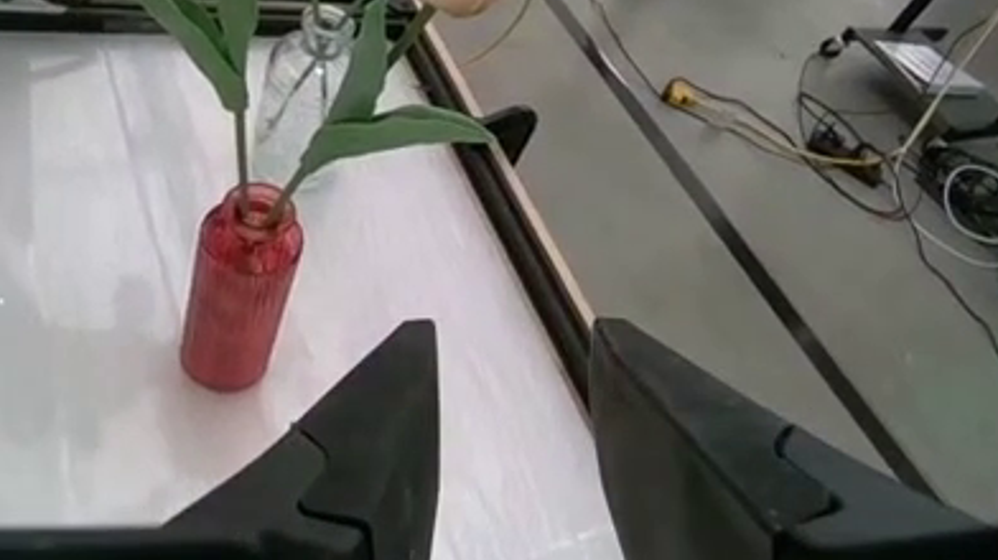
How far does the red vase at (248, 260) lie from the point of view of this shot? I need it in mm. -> 400
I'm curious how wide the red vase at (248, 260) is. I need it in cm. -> 4.7
